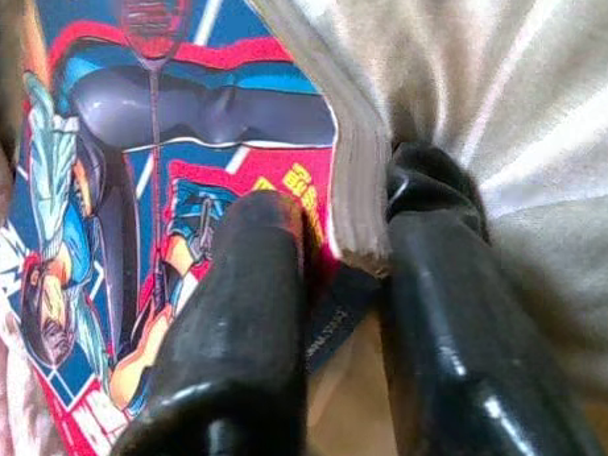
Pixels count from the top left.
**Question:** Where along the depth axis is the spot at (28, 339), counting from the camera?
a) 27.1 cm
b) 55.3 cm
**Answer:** a

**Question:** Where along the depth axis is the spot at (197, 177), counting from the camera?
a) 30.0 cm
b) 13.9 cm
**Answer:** b

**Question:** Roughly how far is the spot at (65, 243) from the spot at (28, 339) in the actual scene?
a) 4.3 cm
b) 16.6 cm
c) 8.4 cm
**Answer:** c

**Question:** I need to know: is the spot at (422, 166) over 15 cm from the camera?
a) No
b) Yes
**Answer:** a

